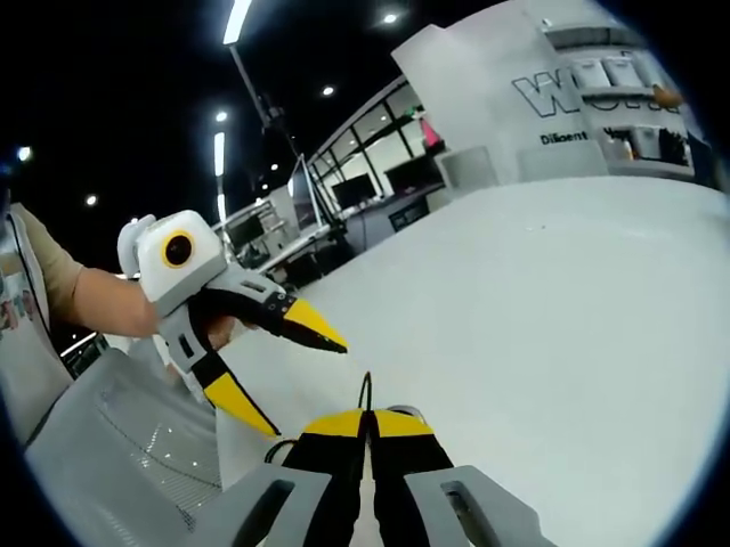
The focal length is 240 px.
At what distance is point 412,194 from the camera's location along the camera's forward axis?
197.9 centimetres

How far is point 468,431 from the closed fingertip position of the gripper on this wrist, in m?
0.071

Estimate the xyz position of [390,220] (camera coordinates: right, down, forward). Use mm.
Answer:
(192, -580, 1955)

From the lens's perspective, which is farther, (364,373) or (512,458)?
(364,373)

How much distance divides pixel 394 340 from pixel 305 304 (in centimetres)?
13.0

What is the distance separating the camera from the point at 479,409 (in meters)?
0.141

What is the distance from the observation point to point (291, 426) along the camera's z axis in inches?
7.74

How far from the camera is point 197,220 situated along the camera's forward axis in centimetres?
14.5

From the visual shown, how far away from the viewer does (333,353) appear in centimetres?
28.7

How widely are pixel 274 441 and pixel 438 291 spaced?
10.57 inches

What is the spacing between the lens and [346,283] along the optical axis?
51.4cm

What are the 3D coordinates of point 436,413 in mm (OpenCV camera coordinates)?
(50, 90, 156)

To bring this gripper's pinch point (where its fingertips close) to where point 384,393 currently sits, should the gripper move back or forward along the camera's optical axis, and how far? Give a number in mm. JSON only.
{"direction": "forward", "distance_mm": 70}

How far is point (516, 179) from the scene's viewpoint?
1787 mm

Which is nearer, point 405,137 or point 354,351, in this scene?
point 354,351

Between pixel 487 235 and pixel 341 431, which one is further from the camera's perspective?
pixel 487 235

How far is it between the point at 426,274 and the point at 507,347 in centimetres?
22.1

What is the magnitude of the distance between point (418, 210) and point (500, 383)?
6.793 feet

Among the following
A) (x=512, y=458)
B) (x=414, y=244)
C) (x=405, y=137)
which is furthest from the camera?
(x=405, y=137)

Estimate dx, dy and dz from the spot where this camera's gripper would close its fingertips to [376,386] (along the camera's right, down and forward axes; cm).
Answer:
(0.4, 2.7, 8.2)

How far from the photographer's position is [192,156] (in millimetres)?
2111

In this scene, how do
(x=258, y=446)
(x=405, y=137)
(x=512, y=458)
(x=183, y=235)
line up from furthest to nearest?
1. (x=405, y=137)
2. (x=258, y=446)
3. (x=183, y=235)
4. (x=512, y=458)

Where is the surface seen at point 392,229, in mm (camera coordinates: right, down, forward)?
(212, -507, 1980)

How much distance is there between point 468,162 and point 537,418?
1.754 meters

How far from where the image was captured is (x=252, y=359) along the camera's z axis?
1.206 ft

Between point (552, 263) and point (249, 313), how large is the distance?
1.124 ft

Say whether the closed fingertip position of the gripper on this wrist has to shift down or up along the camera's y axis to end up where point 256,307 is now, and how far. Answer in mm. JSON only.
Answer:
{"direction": "up", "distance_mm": 49}
